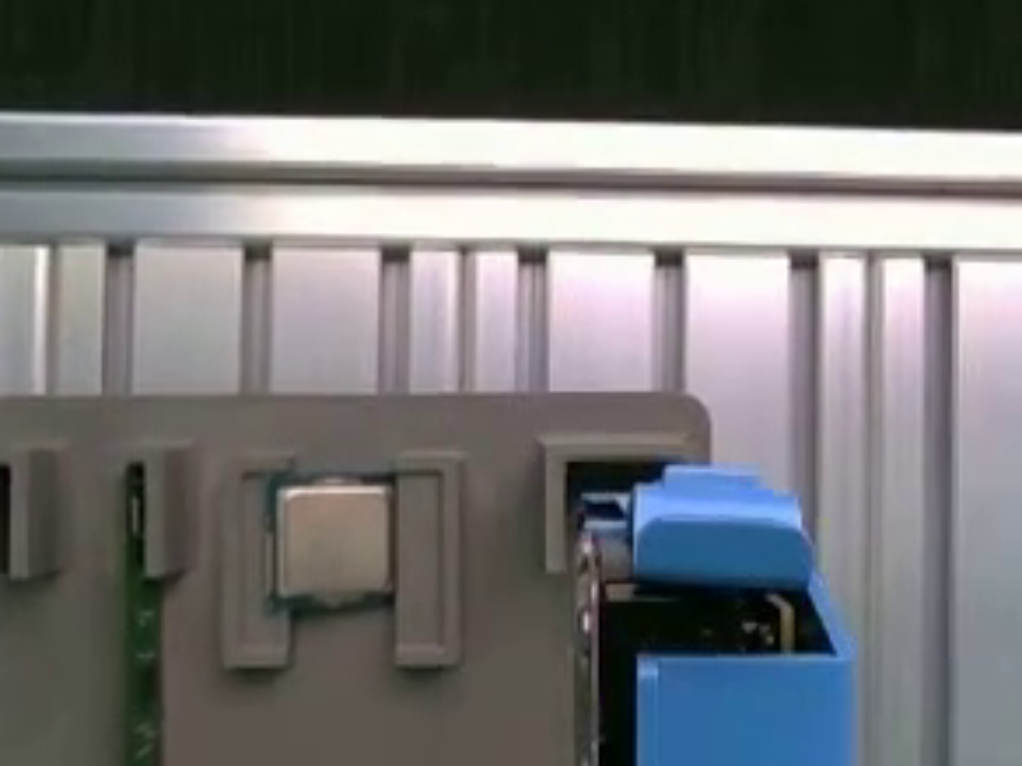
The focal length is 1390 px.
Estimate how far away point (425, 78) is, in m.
1.229
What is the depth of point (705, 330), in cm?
40.5
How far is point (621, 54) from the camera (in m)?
1.235
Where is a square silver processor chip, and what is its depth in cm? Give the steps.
Position in the image: (337, 526)
Edge pixels: (332, 484), (332, 603)
Size in the image = 603 - 484 = 119 px
Physical size ≈ 3.3 cm
Distance = focal length × physical size / size in the image = 1390 × 3.3 / 119 = 38.5 cm
